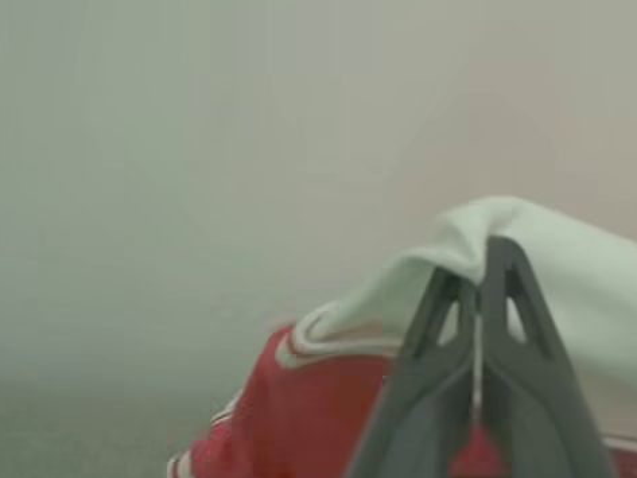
Input: From this vantage point, how far off is the surface at (265,154)? Round it. Spell it out.
Output: Forty-five centimetres.
Input: Find the depth of the surface at (224,158). Round it. Spell it out.
Output: Forty-five centimetres.
Input: Where along the depth axis is the surface at (147,22), counting from the camera? Round it. Spell it out.
Output: Forty-one centimetres.
Input: For the surface at (96,430) and the surface at (582,93), which is farther from the camera?
Output: The surface at (582,93).
Input: How far off is the surface at (477,14) from whoever took this picture? Round it. Spell it out.
Output: Forty-two centimetres.
Input: Give me the depth of the surface at (338,251). Round it. Spell it out.
Output: Forty-eight centimetres.
Input: How distant is the surface at (265,154) from the surface at (224,158)? Round it. Spell it out.
Output: Three centimetres.
